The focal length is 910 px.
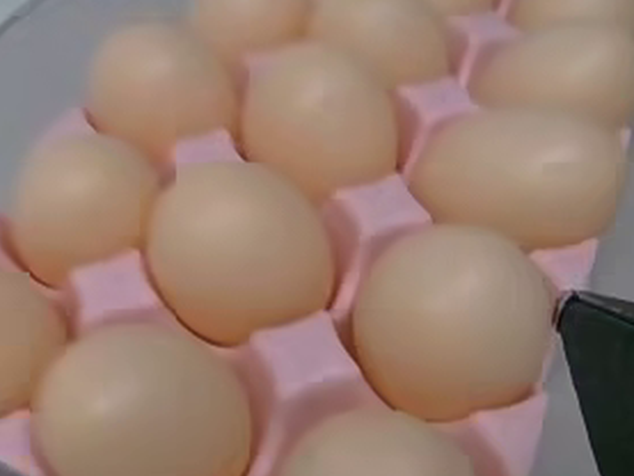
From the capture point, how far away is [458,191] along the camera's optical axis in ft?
0.694

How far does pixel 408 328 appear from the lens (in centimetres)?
17.9

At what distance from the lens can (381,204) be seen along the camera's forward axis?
0.686 ft

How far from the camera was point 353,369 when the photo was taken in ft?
0.589

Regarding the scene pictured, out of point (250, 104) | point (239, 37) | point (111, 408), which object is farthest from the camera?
point (239, 37)

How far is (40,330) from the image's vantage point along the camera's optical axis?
0.179m

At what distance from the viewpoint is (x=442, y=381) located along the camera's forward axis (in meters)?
0.178

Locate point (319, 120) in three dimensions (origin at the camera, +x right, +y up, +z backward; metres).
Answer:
(0.000, 0.028, -0.218)

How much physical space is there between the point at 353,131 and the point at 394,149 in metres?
0.013

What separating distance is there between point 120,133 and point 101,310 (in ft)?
0.197

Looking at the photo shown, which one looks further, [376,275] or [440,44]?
[440,44]

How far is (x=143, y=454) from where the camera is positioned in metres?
0.156

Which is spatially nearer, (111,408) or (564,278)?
(111,408)

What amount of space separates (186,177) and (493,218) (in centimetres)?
6.9

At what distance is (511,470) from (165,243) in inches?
3.15

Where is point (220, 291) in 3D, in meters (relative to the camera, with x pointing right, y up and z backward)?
(-0.020, -0.011, -0.185)

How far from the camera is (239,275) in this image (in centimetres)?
18.6

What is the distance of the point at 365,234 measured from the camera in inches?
8.01

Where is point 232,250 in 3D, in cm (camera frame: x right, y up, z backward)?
(-1.8, -0.3, -18.5)

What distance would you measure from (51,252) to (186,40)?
7.5cm

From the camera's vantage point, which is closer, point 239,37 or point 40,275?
point 40,275

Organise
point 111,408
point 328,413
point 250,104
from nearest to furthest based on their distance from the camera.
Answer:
1. point 111,408
2. point 328,413
3. point 250,104

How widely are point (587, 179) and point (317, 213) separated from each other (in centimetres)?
5.8
